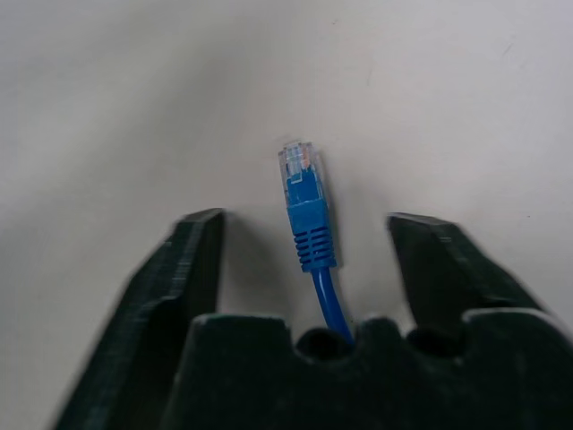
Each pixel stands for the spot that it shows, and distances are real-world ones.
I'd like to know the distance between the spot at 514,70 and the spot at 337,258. About 8.9 centimeters
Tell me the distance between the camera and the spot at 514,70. About 12.0 centimeters
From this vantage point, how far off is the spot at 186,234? About 8.0 centimeters
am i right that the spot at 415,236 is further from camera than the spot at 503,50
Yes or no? No
